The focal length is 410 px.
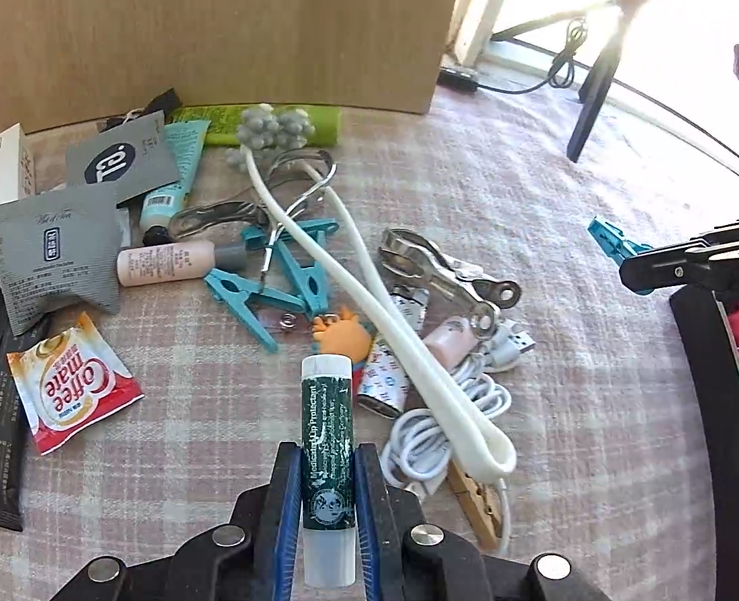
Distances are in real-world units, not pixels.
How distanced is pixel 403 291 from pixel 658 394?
21.1 cm

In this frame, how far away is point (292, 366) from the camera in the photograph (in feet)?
0.665

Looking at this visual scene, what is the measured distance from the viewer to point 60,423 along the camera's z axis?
153 millimetres

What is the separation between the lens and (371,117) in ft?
1.008

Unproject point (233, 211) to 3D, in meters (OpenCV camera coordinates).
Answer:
(-0.072, -0.049, 0.212)

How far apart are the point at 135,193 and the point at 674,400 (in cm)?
39.6

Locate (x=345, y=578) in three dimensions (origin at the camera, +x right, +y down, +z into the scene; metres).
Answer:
(-0.006, 0.082, 0.102)

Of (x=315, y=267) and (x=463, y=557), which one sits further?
(x=315, y=267)

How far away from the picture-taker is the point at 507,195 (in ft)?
0.971

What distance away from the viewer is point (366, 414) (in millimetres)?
198

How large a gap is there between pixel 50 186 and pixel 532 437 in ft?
1.183

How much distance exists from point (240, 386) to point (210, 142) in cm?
17.2

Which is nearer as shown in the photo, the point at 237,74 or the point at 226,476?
the point at 226,476

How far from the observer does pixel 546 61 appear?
41.4 cm

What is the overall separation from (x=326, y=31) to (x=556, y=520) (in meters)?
0.349

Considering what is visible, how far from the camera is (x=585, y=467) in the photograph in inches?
8.21

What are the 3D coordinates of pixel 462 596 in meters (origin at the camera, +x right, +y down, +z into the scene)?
(0.017, 0.048, 0.055)

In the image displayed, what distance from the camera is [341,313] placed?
8.04 inches

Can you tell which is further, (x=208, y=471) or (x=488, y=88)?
(x=488, y=88)

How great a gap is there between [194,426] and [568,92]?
1.707ft

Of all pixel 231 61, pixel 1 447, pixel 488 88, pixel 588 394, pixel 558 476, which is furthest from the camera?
pixel 488 88

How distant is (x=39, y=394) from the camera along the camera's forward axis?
0.151 metres

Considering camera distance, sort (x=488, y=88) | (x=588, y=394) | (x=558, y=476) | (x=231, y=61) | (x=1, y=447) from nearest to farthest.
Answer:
(x=1, y=447)
(x=558, y=476)
(x=588, y=394)
(x=231, y=61)
(x=488, y=88)
